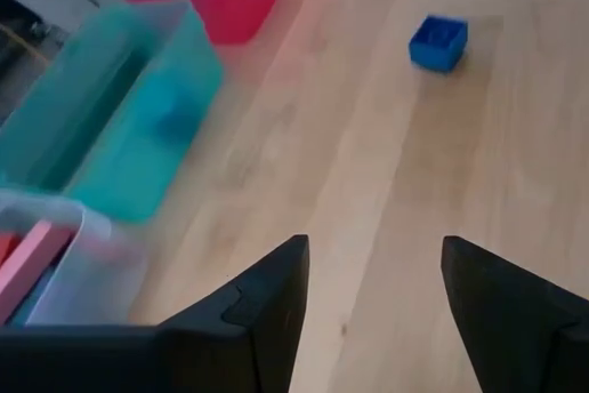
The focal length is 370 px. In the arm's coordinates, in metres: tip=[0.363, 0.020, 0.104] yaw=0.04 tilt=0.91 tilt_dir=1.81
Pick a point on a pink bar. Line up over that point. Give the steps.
Pink bar: at (11, 282)
Where the gripper would land: (409, 328)
Offset right in the image ≈ -0.251 m
Offset up in the image ≈ 0.031 m
Image right, in the arm's axes = (cos(yaw), sin(yaw)) = (cos(0.04), sin(0.04)) = (0.999, 0.040)
Image up, in the arm's axes = (-sin(yaw), cos(yaw)) = (-0.040, 0.999)
Move = offset right × image right + offset up × image up = -0.251 × (0.999, 0.040) + 0.031 × (-0.040, 0.999) = (-0.252, 0.021) m
New position = tip + move = (0.363, 0.020) + (-0.252, 0.021) = (0.111, 0.041) m
Length of the move = √((-0.252)² + 0.021²) = 0.253 m
Lined up to begin with (within 0.02 m)? 0.253 ≥ 0.02, so no
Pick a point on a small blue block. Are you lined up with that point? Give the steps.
Small blue block: at (437, 42)
Where the gripper would land: (409, 328)
Offset right in the image ≈ 0.040 m
Offset up in the image ≈ 0.190 m
Image right, in the arm's axes = (cos(yaw), sin(yaw)) = (cos(0.04), sin(0.04)) = (0.999, 0.040)
Image up, in the arm's axes = (-sin(yaw), cos(yaw)) = (-0.040, 0.999)
Move = offset right × image right + offset up × image up = 0.040 × (0.999, 0.040) + 0.190 × (-0.040, 0.999) = (0.032, 0.191) m
New position = tip + move = (0.363, 0.020) + (0.032, 0.191) = (0.395, 0.211) m
Length of the move = √(0.032² + 0.191²) = 0.194 m
Lined up (within 0.02 m)? 0.194 ≥ 0.02, so no
